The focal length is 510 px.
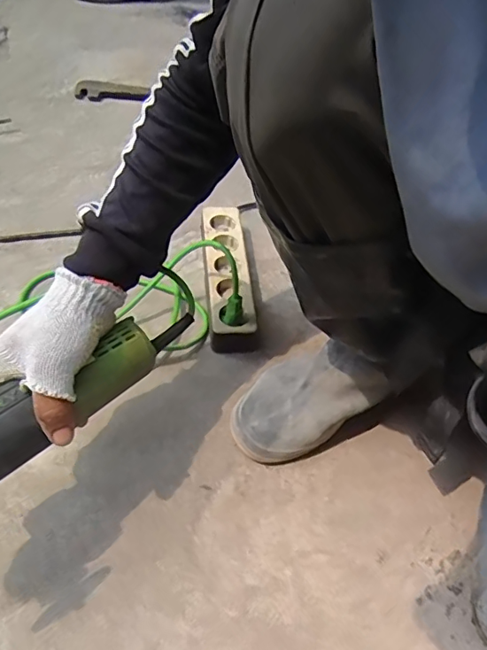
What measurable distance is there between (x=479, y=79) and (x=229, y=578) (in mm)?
447

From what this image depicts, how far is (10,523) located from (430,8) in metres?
0.527

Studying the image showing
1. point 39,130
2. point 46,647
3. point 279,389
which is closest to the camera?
point 46,647

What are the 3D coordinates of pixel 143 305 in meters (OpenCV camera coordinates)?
(-0.132, -0.025, 0.674)

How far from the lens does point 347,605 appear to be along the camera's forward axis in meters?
0.476

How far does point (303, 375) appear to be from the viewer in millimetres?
584

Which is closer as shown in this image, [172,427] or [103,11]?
[172,427]

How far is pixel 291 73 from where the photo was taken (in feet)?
0.801

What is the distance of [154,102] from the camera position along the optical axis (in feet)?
1.435

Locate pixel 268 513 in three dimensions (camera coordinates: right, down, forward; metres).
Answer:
(0.026, 0.192, 0.524)

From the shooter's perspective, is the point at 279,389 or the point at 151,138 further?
the point at 279,389

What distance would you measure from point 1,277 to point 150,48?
696mm

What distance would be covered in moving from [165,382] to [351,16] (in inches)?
18.32

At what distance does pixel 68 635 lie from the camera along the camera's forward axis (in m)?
0.441

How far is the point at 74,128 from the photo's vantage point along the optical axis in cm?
94.9

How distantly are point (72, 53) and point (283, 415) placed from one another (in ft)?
2.982

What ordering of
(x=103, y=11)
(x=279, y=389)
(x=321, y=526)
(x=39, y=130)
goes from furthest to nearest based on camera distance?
(x=103, y=11) > (x=39, y=130) > (x=279, y=389) > (x=321, y=526)

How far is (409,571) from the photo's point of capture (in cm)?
50.2

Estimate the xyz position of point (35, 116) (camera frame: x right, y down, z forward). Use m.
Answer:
(-0.390, -0.392, 0.965)

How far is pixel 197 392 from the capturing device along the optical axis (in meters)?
0.617

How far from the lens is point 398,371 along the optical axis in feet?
1.520

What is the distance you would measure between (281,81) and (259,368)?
431 millimetres

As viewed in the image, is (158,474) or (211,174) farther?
(158,474)
